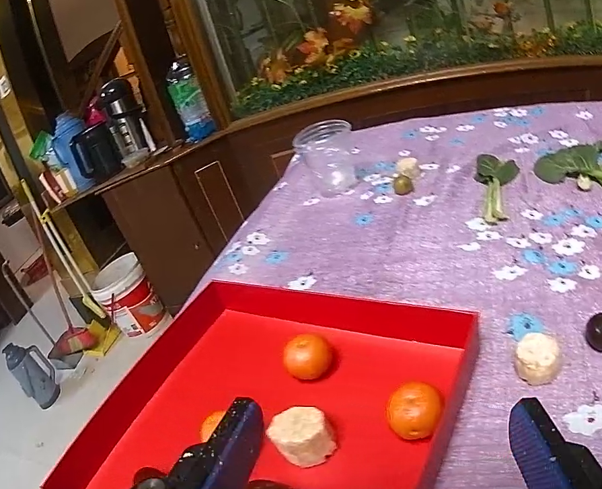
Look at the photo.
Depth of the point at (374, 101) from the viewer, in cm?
It's about 130.1 centimeters away.
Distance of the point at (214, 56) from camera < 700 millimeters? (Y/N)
N
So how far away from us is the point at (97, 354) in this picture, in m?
The point at (97, 354) sits about 1.943 meters away.
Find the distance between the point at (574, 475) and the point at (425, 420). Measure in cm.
It comes to 14.1 centimeters.
